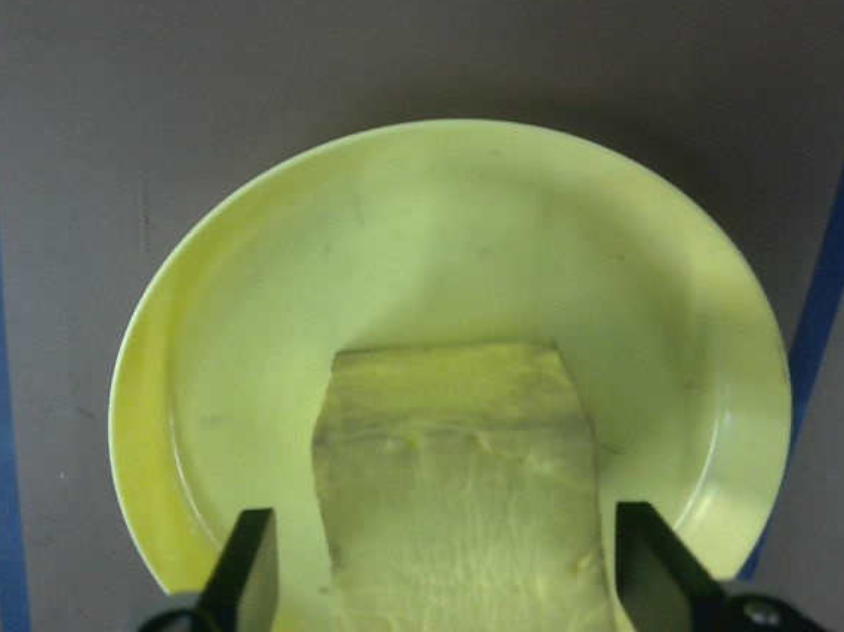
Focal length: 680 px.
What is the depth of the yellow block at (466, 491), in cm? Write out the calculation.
Actual size ≈ 5.7 cm
Endpoints: (319, 499), (597, 485)
Apparent size = √((597 - 319)² + (499 - 485)²) = 278 px
Depth = focal length · actual size / apparent size = 680 · 5.7 / 278 = 13.9 cm
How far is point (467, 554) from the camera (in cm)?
14.5
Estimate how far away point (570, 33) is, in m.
0.173
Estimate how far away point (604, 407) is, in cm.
20.1
